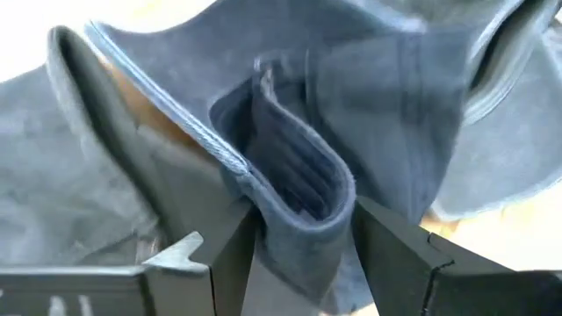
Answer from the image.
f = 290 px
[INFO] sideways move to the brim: 173 mm right
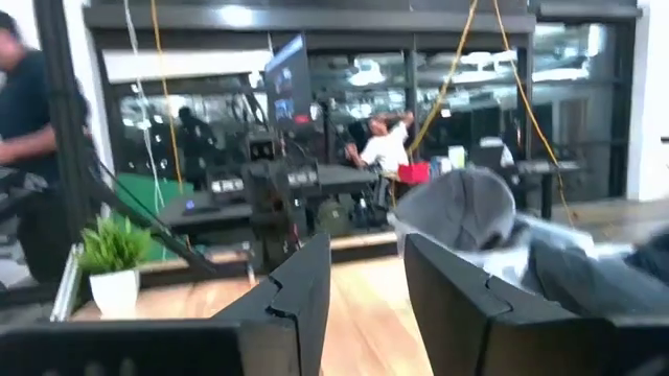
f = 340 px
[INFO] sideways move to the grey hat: 169 mm right
